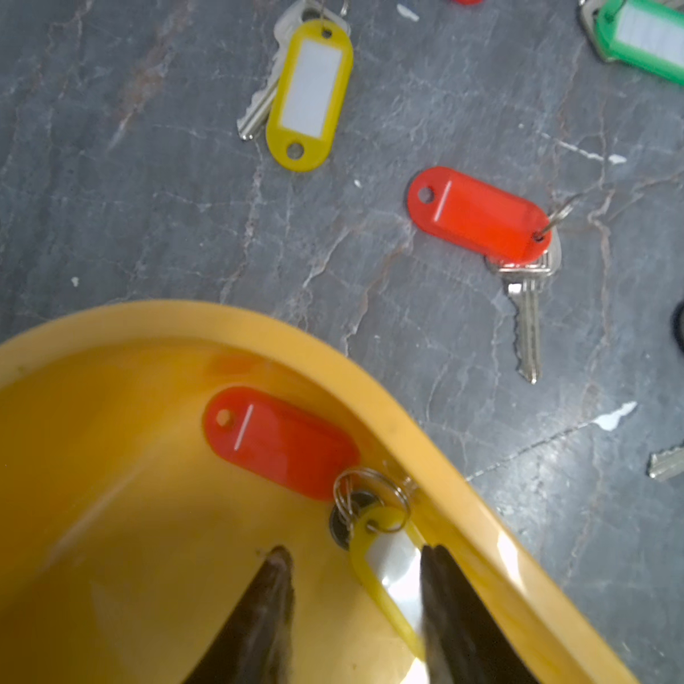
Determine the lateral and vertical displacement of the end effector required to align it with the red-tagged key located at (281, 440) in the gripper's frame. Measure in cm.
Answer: Left: 2.3 cm, up: 1.2 cm
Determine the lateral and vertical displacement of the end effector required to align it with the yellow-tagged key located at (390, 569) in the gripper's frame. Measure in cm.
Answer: Right: 1.0 cm, down: 1.9 cm
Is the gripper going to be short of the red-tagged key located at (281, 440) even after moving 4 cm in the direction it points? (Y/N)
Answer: N
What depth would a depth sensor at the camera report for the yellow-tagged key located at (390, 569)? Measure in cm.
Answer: Around 11.4 cm
